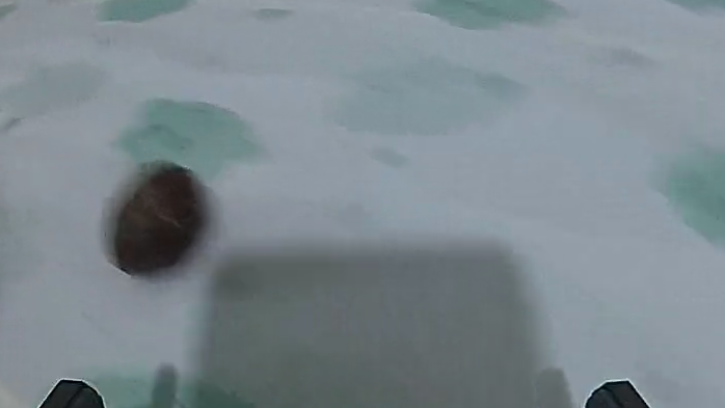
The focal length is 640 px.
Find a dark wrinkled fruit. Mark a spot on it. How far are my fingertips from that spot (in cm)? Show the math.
Where the fingertips would meet: at (348, 387), depth ≈ 12.9 cm
Dark wrinkled fruit: at (159, 220), depth ≈ 17.9 cm
Forward = object depth - fingertip depth = 17.9 - 12.9 = 5.0 cm
Right of the fingertips ≈ -5.4 cm
Down from the fingertips ≈ -3.4 cm
Total distance = sqrt(forward^2 + right^2 + down^2) = sqrt(5.0^2 + (-5.4)^2 + (-3.4)^2) = 8.1 cm
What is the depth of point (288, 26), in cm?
28.6
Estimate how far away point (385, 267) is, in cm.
18.1
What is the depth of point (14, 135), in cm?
27.1
